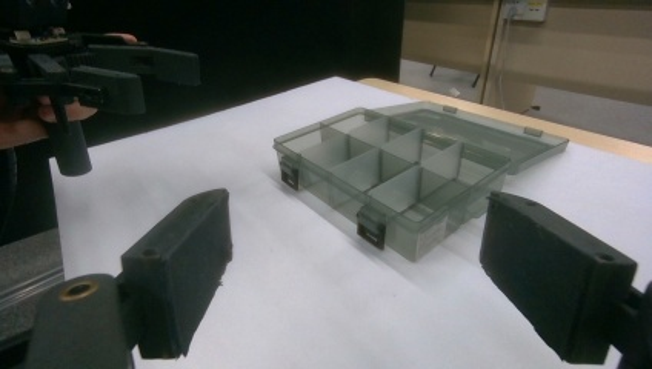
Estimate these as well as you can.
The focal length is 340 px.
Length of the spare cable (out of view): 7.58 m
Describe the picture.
An open, translucent grey plastic organizer with divided compartments sits on a white tabletop in front of open black gripper jaws, with part of another gripper at the left.
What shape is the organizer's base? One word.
Rectangular
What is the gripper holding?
The gripper isn't holding anything.
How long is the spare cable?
The spare cable is 7.58 m long.
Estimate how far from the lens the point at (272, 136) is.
approx. 47.2 cm
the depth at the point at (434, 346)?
approx. 19.9 cm
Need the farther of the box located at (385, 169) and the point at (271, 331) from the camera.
the box located at (385, 169)
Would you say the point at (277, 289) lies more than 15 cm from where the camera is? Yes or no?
yes
